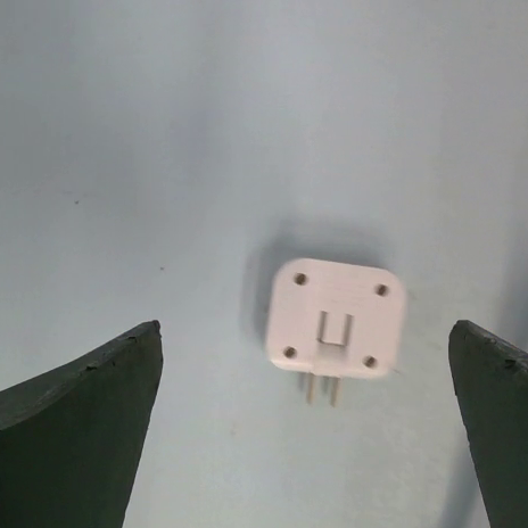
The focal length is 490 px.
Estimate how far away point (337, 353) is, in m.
0.24
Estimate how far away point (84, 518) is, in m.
0.10
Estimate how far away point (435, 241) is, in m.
0.26
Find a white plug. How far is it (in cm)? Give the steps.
Location: (337, 307)
Edges: (268, 324), (398, 342)
Apparent size = √((398 − 268)² + (342 − 324)²) = 131 px
Actual size ≈ 6.4 cm
Distance = focal length × actual size ÷ apparent size = 490 × 6.4 ÷ 131 = 23.9 cm
